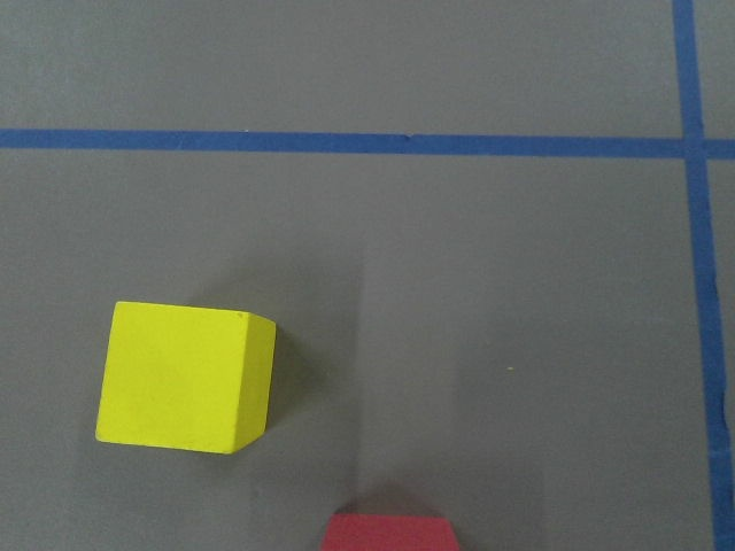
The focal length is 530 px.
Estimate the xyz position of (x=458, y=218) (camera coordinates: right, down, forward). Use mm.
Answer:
(42, -27, 246)

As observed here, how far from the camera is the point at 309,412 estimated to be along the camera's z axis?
23.5 centimetres

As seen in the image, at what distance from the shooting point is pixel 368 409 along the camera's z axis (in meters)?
0.23

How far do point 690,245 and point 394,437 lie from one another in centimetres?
15.8

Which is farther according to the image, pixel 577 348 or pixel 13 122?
pixel 13 122

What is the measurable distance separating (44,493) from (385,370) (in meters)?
0.16

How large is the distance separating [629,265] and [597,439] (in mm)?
78

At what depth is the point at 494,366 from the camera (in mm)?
235

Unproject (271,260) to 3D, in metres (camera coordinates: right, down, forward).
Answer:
(-0.044, -0.008, 0.246)

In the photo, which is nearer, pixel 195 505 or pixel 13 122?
pixel 195 505

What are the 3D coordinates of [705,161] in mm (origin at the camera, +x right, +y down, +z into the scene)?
(155, -54, 244)

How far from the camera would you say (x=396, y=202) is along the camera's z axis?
0.25m

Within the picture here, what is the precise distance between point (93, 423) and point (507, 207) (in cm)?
21.1

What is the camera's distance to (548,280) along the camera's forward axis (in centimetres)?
24.0

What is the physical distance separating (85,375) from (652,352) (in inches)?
9.98

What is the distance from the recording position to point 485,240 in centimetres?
24.4

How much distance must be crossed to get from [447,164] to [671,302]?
117 millimetres

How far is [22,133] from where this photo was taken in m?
0.26

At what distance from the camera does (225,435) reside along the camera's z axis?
0.606 feet

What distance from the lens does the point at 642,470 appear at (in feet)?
0.74
